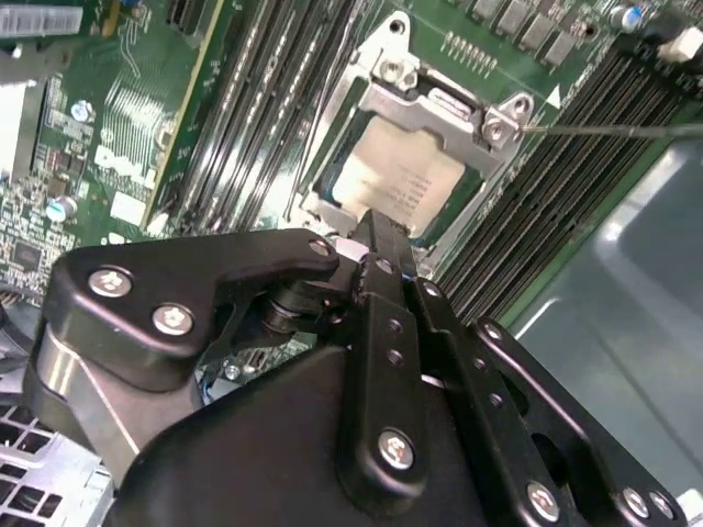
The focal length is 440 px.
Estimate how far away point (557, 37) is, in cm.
15.2
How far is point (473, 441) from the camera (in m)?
0.077
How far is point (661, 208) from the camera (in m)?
0.174
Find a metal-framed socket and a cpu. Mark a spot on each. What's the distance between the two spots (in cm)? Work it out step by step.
Metal-framed socket: at (439, 101), depth ≈ 15.7 cm
Cpu: at (387, 181), depth ≈ 17.6 cm
Offset in the image plane ≈ 3.1 cm
Depth offset = 17.6 - 15.7 = 1.9 cm
Total distance = sqrt(offset in the image plane^2 + depth offset^2) = sqrt(3.1^2 + 1.9^2) = 3.6 cm
